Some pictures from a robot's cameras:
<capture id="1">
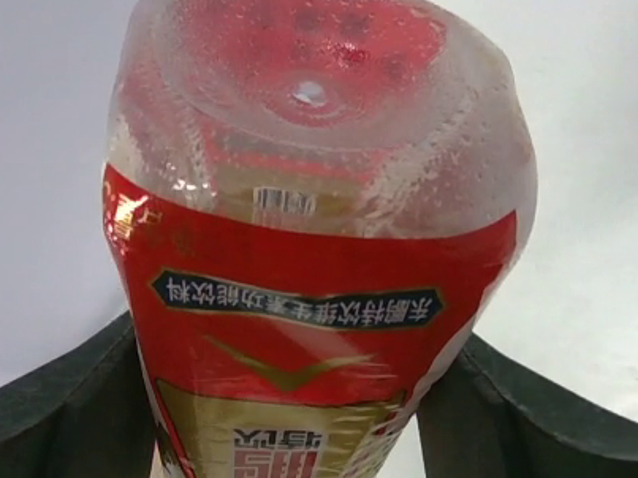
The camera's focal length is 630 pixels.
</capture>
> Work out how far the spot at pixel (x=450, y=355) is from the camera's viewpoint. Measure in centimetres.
10.1
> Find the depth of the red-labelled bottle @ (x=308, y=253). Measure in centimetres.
7.6
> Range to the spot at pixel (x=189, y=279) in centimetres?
7.9
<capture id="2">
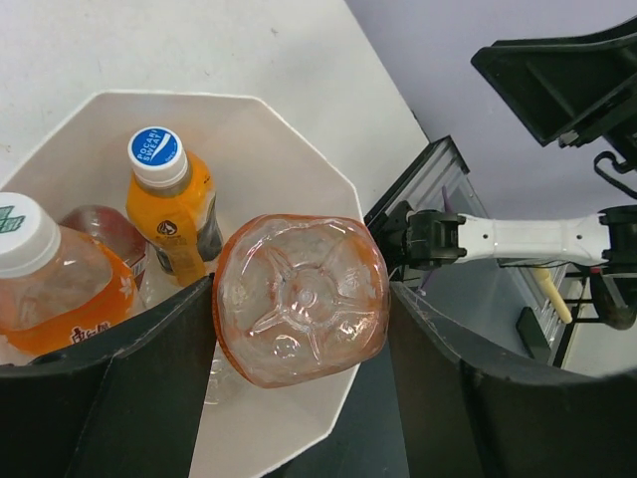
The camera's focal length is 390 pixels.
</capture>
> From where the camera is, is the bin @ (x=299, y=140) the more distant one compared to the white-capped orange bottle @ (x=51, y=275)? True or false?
true
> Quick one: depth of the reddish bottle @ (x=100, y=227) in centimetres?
26.5
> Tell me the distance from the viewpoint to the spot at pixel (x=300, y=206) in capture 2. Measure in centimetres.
29.9
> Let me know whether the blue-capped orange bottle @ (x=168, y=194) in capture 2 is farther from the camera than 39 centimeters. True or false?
false
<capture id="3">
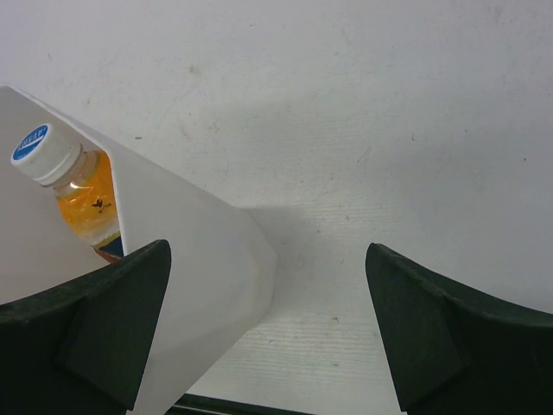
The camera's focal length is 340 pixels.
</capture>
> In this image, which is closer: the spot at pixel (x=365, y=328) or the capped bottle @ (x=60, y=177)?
capped bottle @ (x=60, y=177)
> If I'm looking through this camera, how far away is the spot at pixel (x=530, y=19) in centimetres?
36.2
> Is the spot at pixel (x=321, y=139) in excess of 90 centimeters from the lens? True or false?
false
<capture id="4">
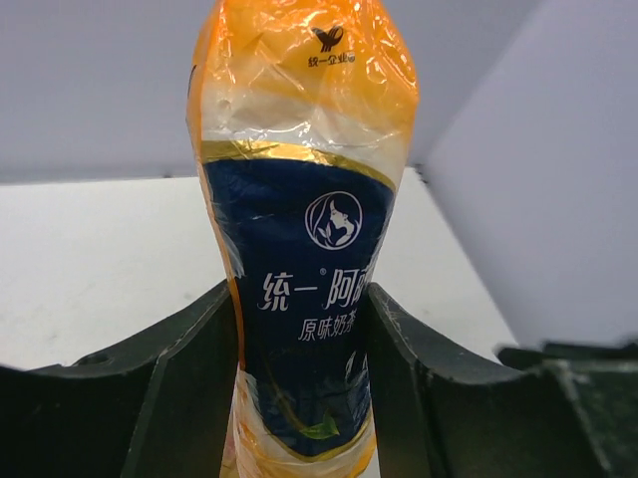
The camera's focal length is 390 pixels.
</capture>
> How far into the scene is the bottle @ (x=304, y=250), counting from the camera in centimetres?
10.3
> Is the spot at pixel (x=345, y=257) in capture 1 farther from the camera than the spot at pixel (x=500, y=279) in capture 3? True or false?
false
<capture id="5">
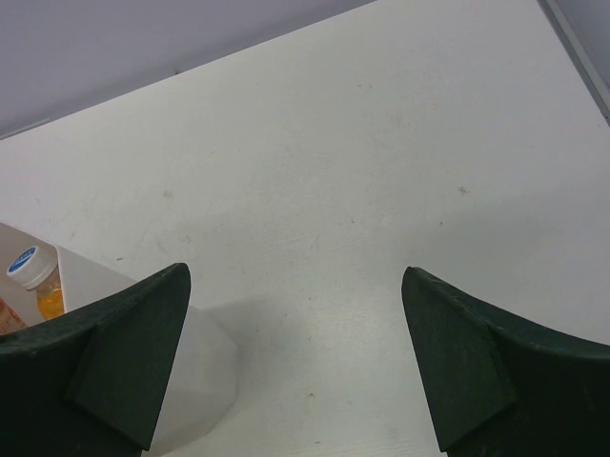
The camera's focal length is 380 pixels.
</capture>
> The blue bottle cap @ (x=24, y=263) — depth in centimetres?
28.4
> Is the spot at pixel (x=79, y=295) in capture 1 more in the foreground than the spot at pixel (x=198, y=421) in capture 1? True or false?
false
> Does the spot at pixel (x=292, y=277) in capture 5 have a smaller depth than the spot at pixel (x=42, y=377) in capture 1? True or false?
false
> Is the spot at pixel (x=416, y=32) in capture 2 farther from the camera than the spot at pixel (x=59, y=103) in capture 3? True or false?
true
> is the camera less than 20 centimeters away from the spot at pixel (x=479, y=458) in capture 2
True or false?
true
